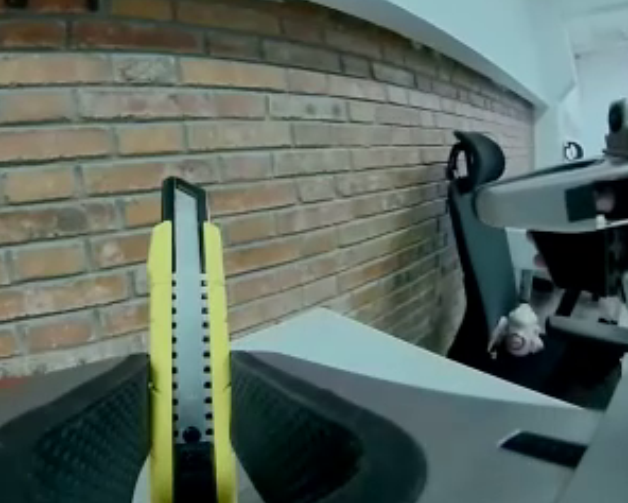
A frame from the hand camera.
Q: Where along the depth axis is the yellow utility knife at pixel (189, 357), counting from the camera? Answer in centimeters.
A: 9.8 cm
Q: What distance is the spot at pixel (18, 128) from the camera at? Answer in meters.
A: 0.278 m
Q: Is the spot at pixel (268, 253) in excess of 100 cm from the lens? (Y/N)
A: N
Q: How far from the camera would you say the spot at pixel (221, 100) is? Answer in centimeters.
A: 50.1 cm
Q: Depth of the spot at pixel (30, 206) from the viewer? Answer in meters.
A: 0.314 m
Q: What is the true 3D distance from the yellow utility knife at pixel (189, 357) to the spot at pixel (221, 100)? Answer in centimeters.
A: 51.2 cm
